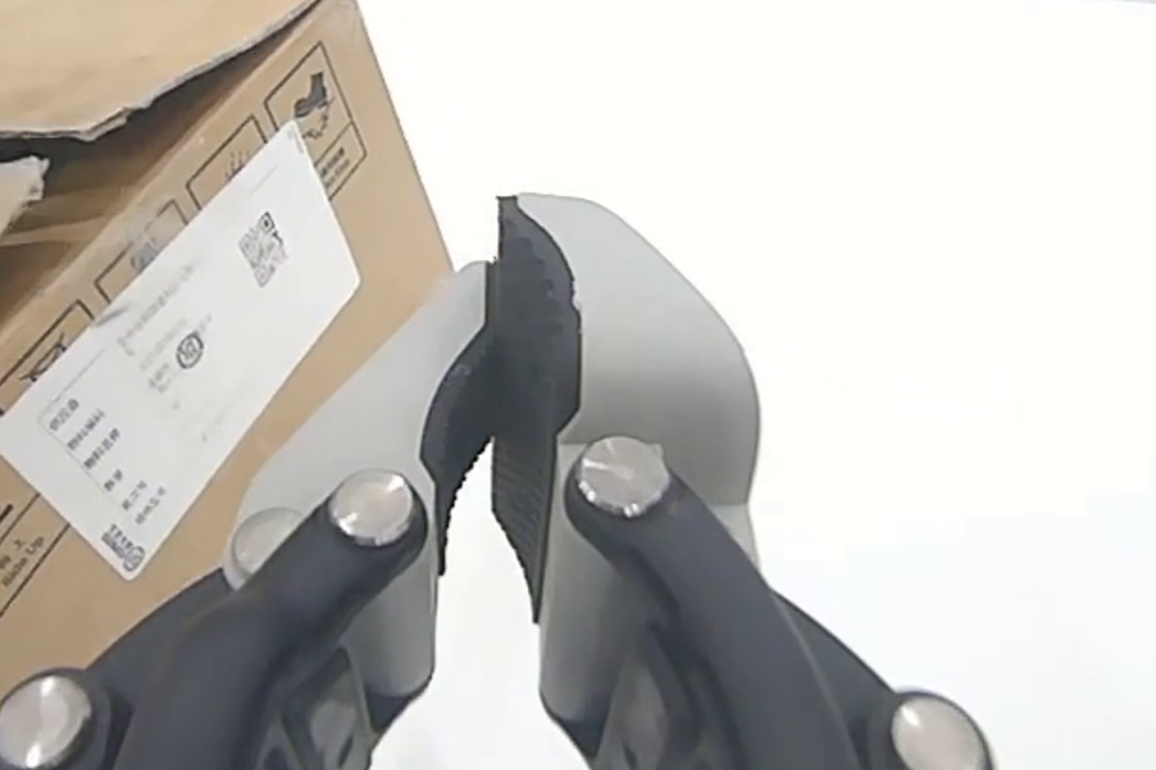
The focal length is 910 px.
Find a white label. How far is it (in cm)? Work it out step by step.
Pixel: (161, 389)
Edge pixels: (56, 510), (334, 217)
Apparent span = sqrt((334 - 56)^2 + (510 - 217)^2) = 404 px
Real span ≈ 12.7 cm
Depth = focal length * real span / apparent span = 910 * 12.7 / 404 = 28.6 cm
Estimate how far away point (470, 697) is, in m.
0.295
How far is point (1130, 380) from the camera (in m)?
0.318
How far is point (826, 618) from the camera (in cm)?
28.8
